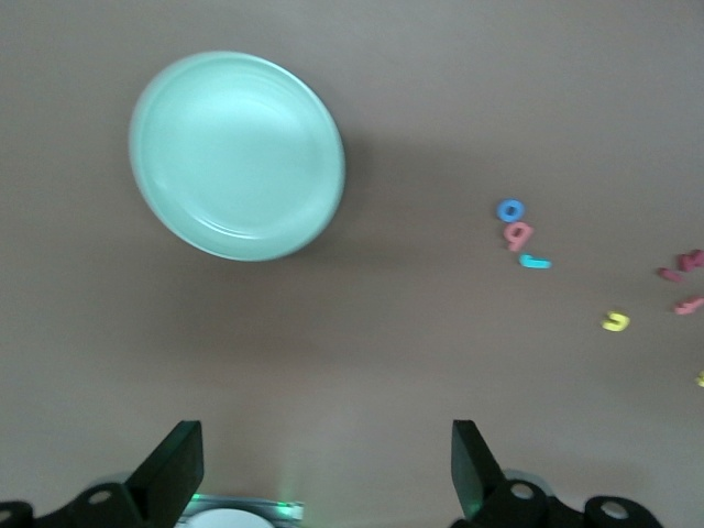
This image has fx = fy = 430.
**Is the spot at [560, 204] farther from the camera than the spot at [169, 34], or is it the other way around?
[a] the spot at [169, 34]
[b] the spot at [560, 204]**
b

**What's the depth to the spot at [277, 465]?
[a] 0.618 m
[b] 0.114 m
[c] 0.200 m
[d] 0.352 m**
a

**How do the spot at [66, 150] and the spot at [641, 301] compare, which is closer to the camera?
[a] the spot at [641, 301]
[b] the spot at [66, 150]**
b

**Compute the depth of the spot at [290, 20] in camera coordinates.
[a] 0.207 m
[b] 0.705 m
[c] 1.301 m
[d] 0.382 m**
d

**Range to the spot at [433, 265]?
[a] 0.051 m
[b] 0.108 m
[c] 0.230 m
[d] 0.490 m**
d

